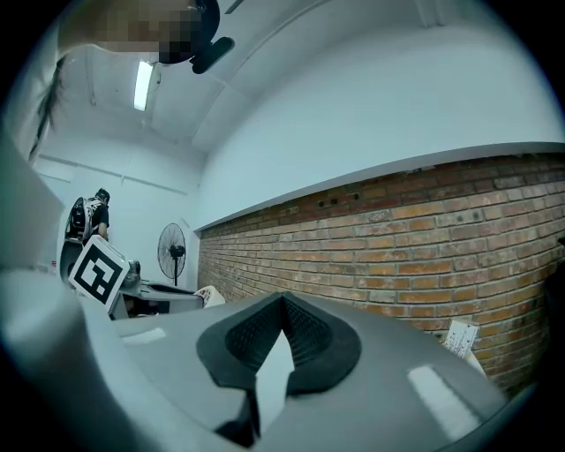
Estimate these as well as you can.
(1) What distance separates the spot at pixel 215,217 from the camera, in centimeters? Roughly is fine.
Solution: About 146 centimeters
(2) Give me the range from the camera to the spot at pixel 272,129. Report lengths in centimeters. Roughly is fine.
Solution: About 101 centimeters
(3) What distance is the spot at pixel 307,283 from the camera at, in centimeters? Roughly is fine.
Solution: About 72 centimeters
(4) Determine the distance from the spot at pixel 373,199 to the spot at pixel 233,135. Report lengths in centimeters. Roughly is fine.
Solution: About 199 centimeters
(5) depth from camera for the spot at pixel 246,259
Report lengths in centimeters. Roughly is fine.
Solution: About 115 centimeters
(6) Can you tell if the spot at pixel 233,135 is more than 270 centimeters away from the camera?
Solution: No
